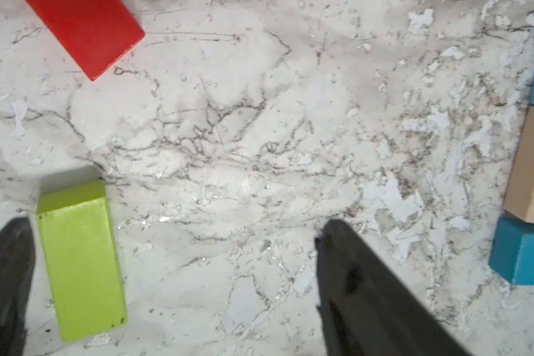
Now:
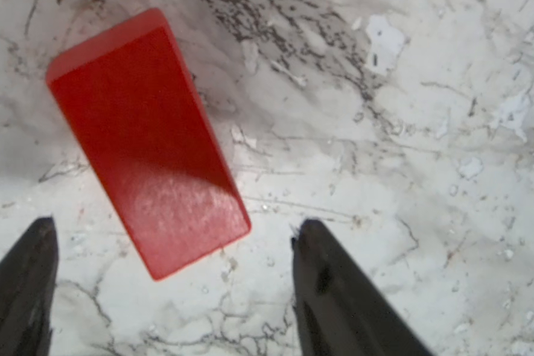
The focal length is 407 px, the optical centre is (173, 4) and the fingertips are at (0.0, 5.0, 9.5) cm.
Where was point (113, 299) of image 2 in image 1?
[82, 122]
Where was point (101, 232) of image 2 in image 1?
[61, 72]
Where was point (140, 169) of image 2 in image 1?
[69, 16]
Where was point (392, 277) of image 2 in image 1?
[279, 78]
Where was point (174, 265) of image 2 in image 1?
[101, 69]
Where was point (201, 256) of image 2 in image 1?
[118, 62]
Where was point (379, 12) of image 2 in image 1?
out of view
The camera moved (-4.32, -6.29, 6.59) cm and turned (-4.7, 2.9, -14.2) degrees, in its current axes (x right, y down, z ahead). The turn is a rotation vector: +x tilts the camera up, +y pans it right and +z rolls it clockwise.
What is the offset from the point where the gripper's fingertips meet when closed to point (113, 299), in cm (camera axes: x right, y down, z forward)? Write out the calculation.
In image 1: (82, 122)
Lens distortion: small
Without the rotation = (82, 122) rotated by (4.7, -2.9, 14.2) degrees = (40, 60)
Parallax in y = 60 - 299 = -239 px
Pixels from centre = 60 - 4 = 56 px
Depth = (focal length * move down - pixels from centre * move ahead) / parallax = (407 * (-6.29) - 56 * 6.59) / (-239) = (-2560.03 - 369.04) / (-239) = -2929.07 / (-239) = 12.3 cm
Right of the camera: about -1.8 cm
Down from the camera: about 8.4 cm
Offset = (right, down, depth) - fingertips = (-1.8, 8.4, 12.3) - (0.0, 5.0, 9.5) = (-1.8, 3.4, 2.8) cm
Is that point where the fingertips would close? no
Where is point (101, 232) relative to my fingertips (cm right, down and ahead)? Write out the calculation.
In image 1: (61, 72)
Lens distortion: small
Without the rotation = (61, 72) rotated by (4.7, -2.9, 14.2) degrees = (30, 7)
Parallax in y = 7 - 232 = -225 px
Pixels from centre = 7 - 4 = 3 px
Depth = (focal length * move down - pixels from centre * move ahead) / parallax = (407 * (-6.29) - 3 * 6.59) / (-225) = (-2560.03 - 19.77) / (-225) = -2579.8 / (-225) = 11.5 cm
Right of the camera: about -2.0 cm
Down from the camera: about 6.0 cm
Offset = (right, down, depth) - fingertips = (-2.0, 6.0, 11.5) - (0.0, 5.0, 9.5) = (-2.0, 1.0, 2.0) cm
Is that point where the fingertips would close? maybe
